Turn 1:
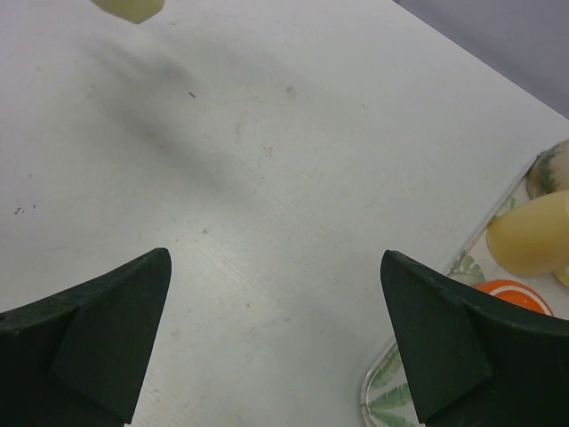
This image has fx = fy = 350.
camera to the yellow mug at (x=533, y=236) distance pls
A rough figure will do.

361 millimeters

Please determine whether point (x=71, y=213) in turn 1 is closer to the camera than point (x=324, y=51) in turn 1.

Yes

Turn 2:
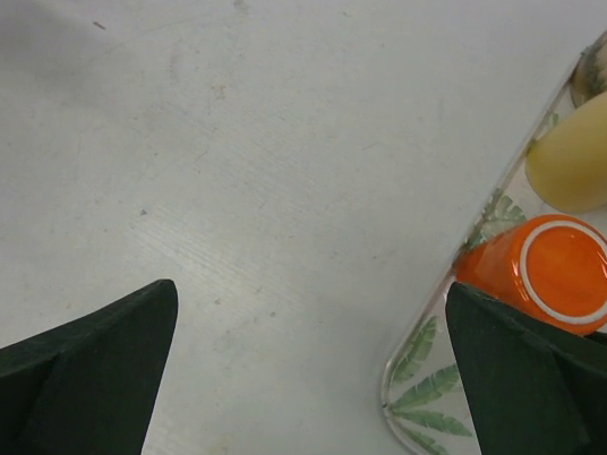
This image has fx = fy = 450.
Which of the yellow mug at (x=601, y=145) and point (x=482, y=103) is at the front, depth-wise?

The yellow mug at (x=601, y=145)

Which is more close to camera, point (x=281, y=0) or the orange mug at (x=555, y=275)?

The orange mug at (x=555, y=275)

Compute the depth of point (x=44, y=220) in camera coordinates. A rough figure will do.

351 millimeters

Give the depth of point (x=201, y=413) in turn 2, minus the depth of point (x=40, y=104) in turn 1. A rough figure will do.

-98 millimeters

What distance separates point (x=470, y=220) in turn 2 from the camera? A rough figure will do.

386 millimeters

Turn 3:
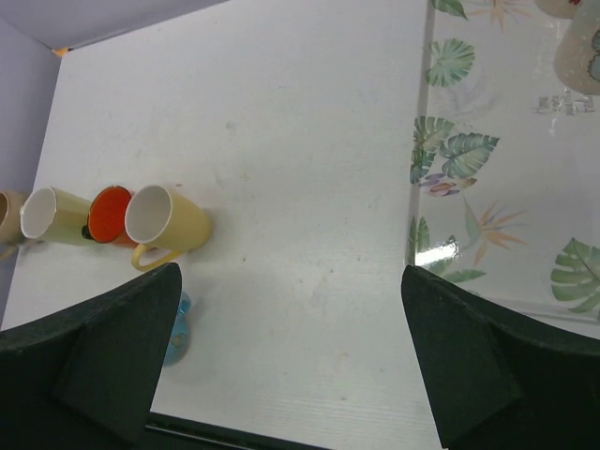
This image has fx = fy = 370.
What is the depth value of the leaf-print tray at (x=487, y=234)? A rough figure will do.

406 millimeters

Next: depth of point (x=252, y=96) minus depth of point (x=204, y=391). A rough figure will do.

91 millimeters

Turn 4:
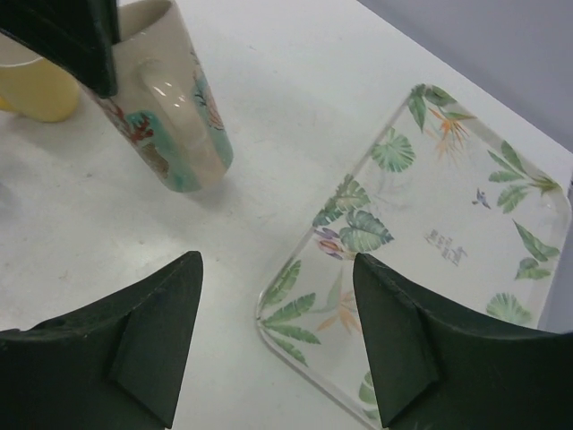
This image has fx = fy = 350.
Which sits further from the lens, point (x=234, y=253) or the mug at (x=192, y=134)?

Point (x=234, y=253)

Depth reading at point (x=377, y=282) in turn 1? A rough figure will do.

393 millimeters

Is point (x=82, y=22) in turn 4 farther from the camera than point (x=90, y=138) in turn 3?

No

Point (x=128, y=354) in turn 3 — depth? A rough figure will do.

102 millimeters

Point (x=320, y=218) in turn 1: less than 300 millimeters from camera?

No

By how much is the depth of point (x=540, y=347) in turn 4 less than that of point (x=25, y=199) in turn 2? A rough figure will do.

310 millimeters

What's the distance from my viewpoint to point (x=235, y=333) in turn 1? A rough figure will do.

356 millimeters

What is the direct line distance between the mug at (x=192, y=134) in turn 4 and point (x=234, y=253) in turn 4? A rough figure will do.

177 millimeters

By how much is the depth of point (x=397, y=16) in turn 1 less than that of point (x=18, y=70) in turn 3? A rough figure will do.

242 millimeters

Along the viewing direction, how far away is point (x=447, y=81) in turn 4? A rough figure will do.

561 millimeters

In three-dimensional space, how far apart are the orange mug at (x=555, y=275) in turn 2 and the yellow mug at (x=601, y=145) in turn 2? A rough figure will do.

116 millimeters

